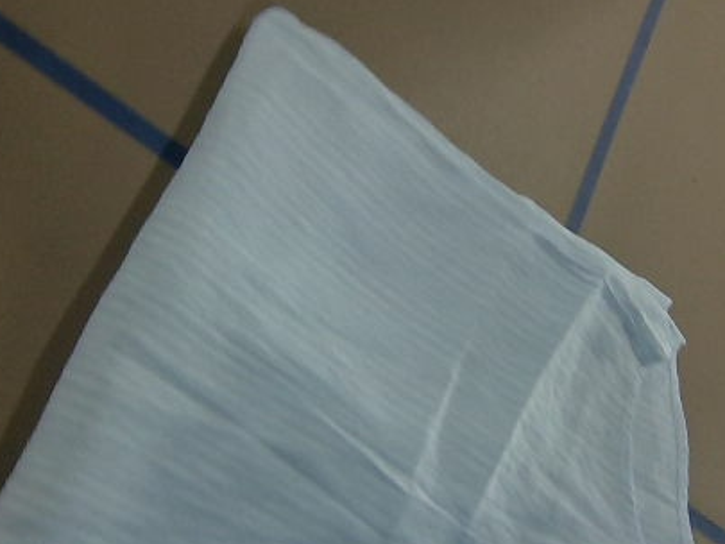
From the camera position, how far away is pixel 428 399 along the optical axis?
38.8 centimetres

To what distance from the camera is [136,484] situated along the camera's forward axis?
0.319 metres

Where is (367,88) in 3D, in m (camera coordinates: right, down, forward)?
(0.003, -0.087, 0.398)

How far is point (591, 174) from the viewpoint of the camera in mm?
467

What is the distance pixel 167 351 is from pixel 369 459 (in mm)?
102

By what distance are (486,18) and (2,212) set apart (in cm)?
26.4

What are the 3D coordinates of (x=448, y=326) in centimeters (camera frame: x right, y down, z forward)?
(4.2, 2.6, 40.0)

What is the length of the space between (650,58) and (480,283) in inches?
8.08

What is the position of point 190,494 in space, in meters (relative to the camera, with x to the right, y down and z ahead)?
(-0.067, 0.087, 0.329)

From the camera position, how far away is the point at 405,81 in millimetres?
412

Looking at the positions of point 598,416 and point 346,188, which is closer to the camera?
point 346,188

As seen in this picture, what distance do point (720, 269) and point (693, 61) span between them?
13.6 cm

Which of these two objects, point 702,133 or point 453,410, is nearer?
point 453,410

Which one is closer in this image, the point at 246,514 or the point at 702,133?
the point at 246,514

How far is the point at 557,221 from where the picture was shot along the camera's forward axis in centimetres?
44.8

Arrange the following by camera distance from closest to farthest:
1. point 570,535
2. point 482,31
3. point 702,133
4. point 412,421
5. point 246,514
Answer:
1. point 246,514
2. point 412,421
3. point 570,535
4. point 482,31
5. point 702,133

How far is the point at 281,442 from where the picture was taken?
0.351 meters

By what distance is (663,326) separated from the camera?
475mm

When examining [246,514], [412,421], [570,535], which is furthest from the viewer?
[570,535]

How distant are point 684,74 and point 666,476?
252mm

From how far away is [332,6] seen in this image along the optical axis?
398mm

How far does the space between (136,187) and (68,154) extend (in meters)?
0.028

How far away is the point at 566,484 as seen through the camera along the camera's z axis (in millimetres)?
419
